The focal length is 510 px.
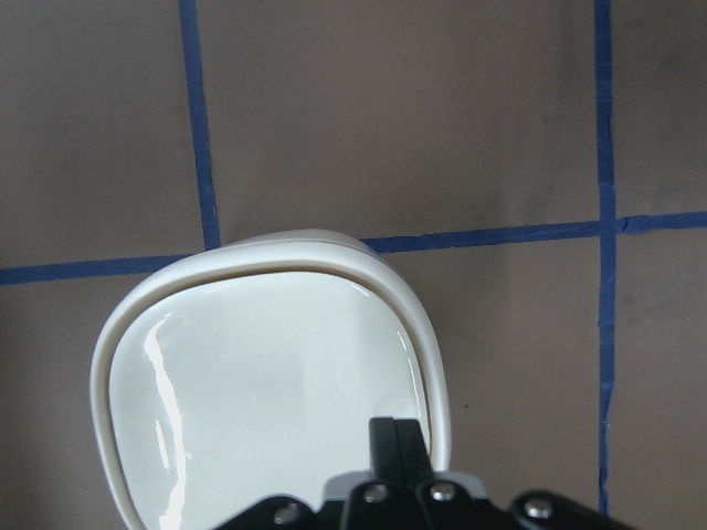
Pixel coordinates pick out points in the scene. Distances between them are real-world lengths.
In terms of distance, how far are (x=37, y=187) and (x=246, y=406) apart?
0.211 metres

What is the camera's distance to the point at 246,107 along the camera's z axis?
29.8 cm

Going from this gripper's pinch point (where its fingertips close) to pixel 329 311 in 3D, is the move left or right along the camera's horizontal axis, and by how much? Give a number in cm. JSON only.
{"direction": "left", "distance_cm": 2.2}

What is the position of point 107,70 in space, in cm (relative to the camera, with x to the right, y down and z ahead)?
(-14.5, -11.0, 29.3)

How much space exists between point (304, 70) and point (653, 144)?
0.213 meters

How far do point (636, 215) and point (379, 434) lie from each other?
0.809 ft

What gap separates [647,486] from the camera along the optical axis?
1.109 feet

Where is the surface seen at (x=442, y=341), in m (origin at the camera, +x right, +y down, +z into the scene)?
(0.052, 0.050, 0.321)

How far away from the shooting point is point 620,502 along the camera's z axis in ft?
1.113

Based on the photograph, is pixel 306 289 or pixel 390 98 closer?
pixel 306 289

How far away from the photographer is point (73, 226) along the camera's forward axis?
30.6cm

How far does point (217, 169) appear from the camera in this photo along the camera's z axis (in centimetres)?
30.3

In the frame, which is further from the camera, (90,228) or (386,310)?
(90,228)

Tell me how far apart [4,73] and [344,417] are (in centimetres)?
27.8

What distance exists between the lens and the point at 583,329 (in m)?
0.322

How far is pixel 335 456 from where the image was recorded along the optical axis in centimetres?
19.7

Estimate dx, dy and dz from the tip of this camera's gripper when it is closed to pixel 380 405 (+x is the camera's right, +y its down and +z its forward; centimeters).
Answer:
(-0.3, -0.6, 3.1)

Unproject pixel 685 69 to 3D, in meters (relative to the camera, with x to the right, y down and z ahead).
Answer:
(0.192, -0.114, 0.300)

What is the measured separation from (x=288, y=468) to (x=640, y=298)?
0.243 metres

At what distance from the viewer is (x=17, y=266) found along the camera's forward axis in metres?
0.309

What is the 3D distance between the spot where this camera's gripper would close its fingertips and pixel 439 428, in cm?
3.7

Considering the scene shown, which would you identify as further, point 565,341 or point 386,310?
point 565,341

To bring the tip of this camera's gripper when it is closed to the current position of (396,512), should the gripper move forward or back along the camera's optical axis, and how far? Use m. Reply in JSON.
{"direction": "back", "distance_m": 0.053}

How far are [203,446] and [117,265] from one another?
0.160 meters

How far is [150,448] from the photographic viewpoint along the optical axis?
192 mm
